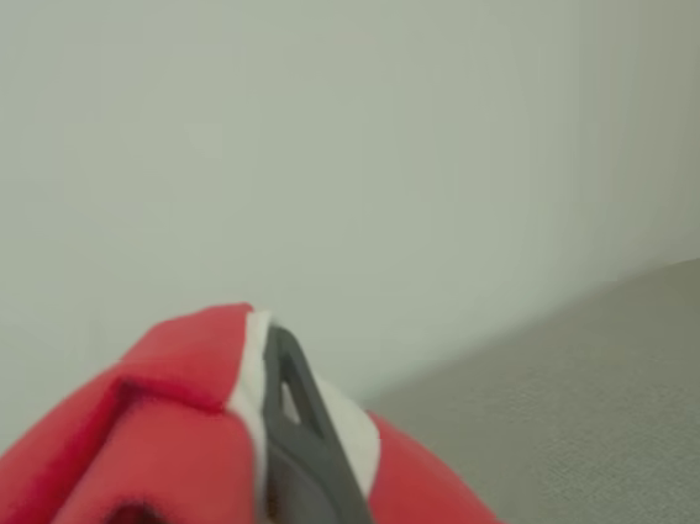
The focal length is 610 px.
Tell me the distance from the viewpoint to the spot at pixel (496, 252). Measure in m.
0.635 m.
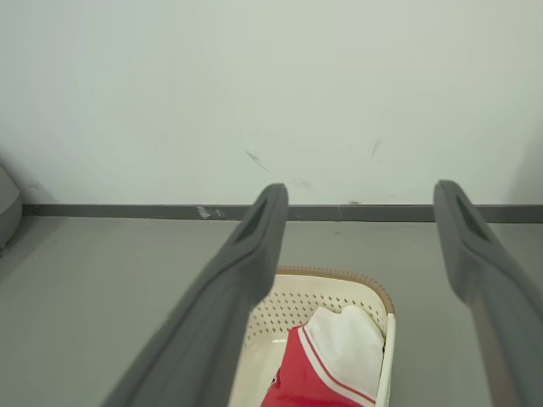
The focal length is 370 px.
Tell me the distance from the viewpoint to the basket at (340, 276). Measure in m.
0.513 m.
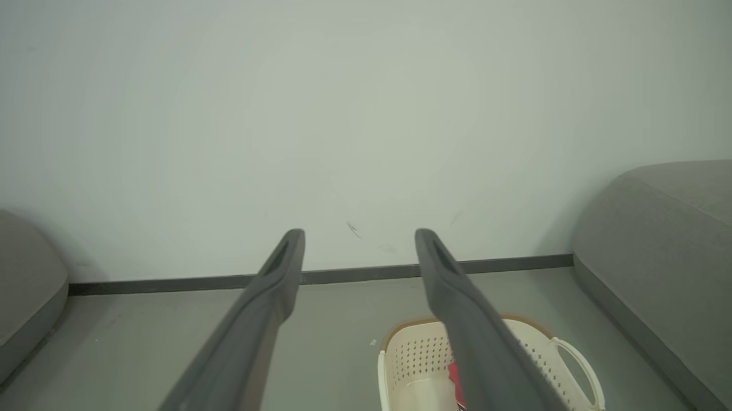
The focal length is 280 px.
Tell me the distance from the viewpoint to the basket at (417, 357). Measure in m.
0.515 m.
